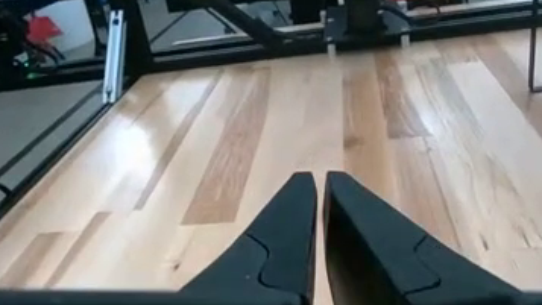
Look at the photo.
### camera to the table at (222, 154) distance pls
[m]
Around 0.508 m.

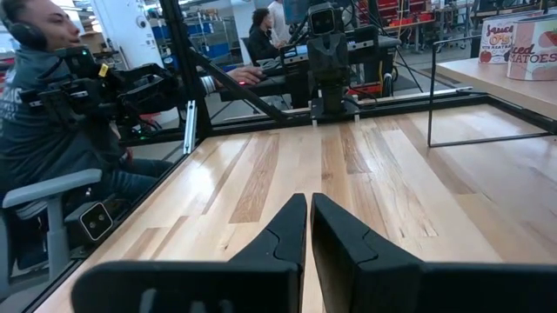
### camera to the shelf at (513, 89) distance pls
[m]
Around 0.274 m.

